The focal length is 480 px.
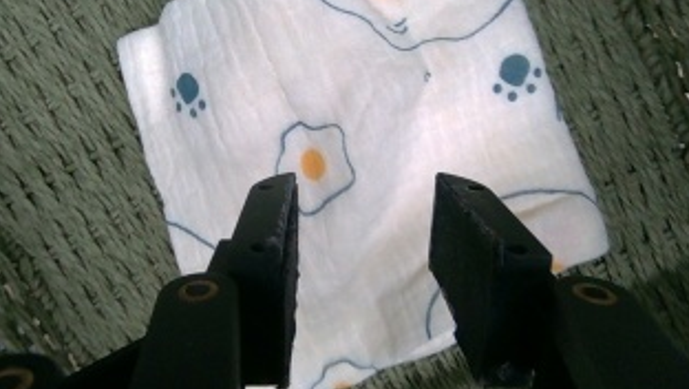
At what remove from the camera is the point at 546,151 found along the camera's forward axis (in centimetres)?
16.8

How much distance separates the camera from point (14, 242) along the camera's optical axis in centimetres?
19.2

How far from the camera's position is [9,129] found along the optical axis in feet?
0.601

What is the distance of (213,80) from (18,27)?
89 mm

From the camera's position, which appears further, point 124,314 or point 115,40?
point 124,314

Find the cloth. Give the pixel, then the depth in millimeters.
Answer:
[354, 85], 158 millimeters

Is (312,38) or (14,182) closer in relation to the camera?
(312,38)

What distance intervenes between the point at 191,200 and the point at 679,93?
6.93 inches

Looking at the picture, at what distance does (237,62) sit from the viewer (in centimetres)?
15.1

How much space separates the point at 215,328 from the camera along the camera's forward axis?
0.201 feet

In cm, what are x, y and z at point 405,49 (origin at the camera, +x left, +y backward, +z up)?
(-2.0, -16.1, 4.9)

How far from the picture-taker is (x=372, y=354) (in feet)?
0.560

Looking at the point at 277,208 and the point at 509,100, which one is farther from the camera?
the point at 509,100

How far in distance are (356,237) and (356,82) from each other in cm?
5.2

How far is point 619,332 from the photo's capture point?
0.063 m

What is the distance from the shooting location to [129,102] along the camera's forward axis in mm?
181

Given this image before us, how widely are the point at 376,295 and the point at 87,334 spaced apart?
0.127 metres

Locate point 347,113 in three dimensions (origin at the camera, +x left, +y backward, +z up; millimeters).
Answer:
(-1, -159, 27)
